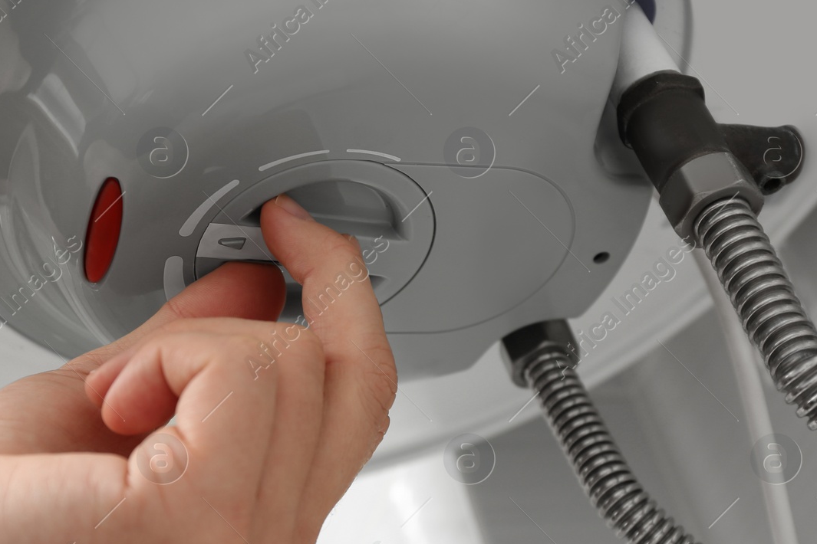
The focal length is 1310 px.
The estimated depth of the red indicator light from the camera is 0.407 meters.
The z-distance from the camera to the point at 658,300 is 0.497 meters.
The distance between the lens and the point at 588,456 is 0.467 meters.
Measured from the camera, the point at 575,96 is 0.402 meters away.
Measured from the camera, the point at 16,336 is 0.467 meters away.
